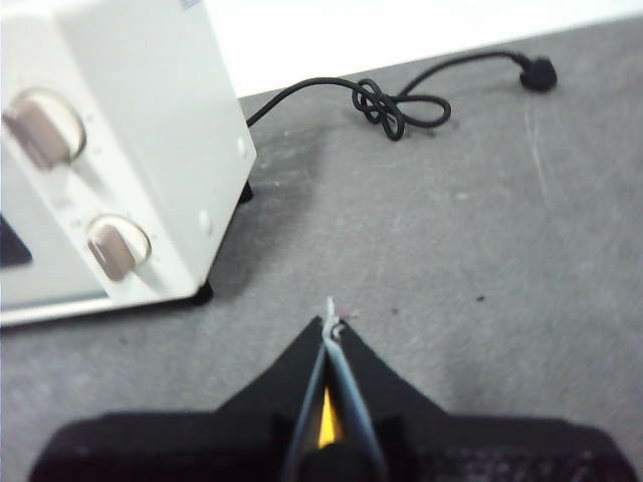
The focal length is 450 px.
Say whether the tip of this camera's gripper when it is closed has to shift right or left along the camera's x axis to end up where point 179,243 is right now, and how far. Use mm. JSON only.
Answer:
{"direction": "left", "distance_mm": 94}

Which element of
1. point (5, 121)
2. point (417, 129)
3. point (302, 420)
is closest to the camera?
point (302, 420)

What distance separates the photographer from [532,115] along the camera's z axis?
0.464 meters

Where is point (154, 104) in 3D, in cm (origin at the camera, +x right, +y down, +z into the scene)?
(-10.7, -8.2, 27.7)

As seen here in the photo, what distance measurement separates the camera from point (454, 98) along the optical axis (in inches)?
21.48

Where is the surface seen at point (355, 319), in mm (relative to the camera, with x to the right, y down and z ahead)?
(17, 52, 294)

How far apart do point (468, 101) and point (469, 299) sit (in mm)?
325

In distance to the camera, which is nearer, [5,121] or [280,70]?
[5,121]

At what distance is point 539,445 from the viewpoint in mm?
53

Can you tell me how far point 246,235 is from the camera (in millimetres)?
405

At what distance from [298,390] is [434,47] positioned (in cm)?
71.4

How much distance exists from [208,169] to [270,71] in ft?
1.487

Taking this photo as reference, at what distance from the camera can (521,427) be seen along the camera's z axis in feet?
0.185

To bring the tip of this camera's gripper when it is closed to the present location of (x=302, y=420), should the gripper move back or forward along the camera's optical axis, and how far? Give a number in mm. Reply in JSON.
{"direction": "back", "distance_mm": 51}

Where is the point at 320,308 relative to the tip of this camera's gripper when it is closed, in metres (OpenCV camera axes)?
(-0.006, 0.021, 0.174)

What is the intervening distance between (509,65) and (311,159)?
299mm

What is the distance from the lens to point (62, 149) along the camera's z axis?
23.6 centimetres

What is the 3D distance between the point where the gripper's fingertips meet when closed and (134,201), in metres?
0.176

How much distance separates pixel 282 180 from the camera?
1.562ft

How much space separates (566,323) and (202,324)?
23.3cm

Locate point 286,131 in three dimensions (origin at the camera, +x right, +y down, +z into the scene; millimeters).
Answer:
(-55, -140, 585)

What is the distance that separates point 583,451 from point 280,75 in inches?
29.65

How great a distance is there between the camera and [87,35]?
226mm

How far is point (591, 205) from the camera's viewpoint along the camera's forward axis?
1.084 feet

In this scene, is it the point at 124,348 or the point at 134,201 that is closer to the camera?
the point at 134,201

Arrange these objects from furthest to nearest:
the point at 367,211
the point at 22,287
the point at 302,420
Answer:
the point at 367,211 → the point at 22,287 → the point at 302,420

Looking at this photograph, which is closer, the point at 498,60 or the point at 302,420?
the point at 302,420
